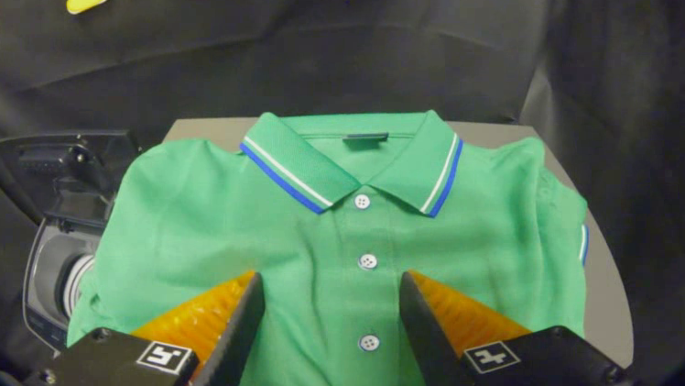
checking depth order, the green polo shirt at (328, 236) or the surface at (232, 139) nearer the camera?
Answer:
The green polo shirt at (328, 236), it seems.
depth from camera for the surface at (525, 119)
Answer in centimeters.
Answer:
Depth: 54.0 cm.
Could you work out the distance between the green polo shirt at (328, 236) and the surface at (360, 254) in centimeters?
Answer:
Estimated: 2.0 cm.
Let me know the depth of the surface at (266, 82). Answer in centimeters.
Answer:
The depth is 57.8 cm.
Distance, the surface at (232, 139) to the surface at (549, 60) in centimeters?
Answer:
The distance is about 60.8 cm.
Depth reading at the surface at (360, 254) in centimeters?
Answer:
It's 15.0 cm away.
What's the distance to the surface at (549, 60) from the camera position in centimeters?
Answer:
That's 42.7 cm.
